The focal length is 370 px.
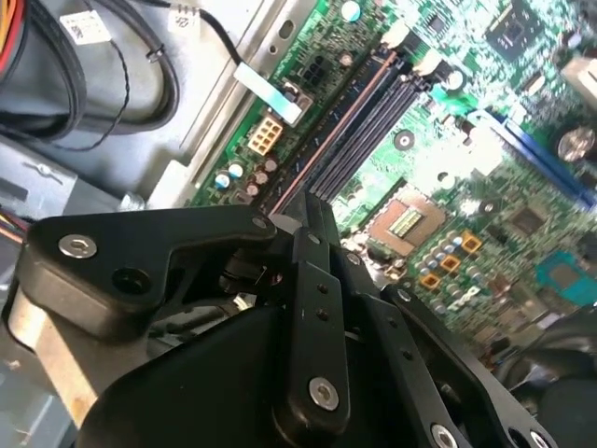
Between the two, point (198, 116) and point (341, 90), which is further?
point (198, 116)

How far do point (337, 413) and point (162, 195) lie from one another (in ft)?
0.629

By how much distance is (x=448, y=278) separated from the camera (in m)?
0.260

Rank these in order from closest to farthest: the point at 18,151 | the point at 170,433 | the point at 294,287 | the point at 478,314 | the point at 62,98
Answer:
the point at 170,433 < the point at 294,287 < the point at 18,151 < the point at 62,98 < the point at 478,314

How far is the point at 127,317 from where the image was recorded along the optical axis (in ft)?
0.211

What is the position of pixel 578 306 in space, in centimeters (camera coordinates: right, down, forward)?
(17.9, 5.3, 23.2)

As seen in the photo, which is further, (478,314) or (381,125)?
(478,314)

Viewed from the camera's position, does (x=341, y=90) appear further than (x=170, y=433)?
Yes

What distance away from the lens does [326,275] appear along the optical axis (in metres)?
0.099

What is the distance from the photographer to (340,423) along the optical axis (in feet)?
0.193

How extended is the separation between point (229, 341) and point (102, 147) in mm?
186

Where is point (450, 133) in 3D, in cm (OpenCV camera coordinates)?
(8.6, -5.0, 20.7)

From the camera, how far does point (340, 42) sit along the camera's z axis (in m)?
0.180

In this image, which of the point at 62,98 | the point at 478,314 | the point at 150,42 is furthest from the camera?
the point at 478,314

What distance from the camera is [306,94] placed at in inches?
7.34

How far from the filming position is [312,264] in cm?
10.0

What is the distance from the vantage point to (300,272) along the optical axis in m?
0.094

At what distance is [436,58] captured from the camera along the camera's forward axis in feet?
0.557

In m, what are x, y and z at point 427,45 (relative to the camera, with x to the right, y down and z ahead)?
(0.061, -0.084, 0.173)

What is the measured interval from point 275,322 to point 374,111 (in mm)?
143

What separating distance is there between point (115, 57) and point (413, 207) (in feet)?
0.616

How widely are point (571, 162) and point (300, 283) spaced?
0.210 metres

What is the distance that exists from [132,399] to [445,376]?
7.7 centimetres
